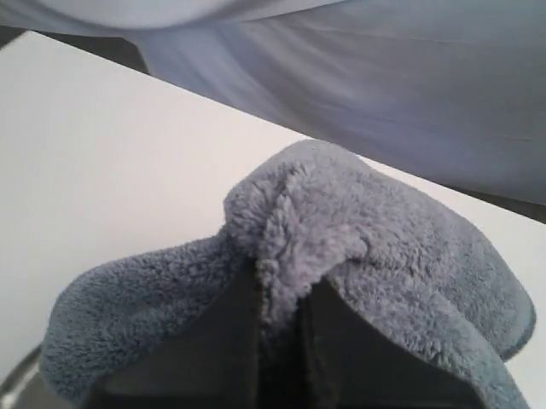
(1) What distance is point column 171, row 34 from the camera at?
Solution: 1.292 meters
(2) I need to know which of point column 247, row 27 and the towel located at column 341, row 231 is farther from the camera.
Solution: Point column 247, row 27
(3) What's the camera's distance to point column 106, row 88?
Solution: 0.732 meters
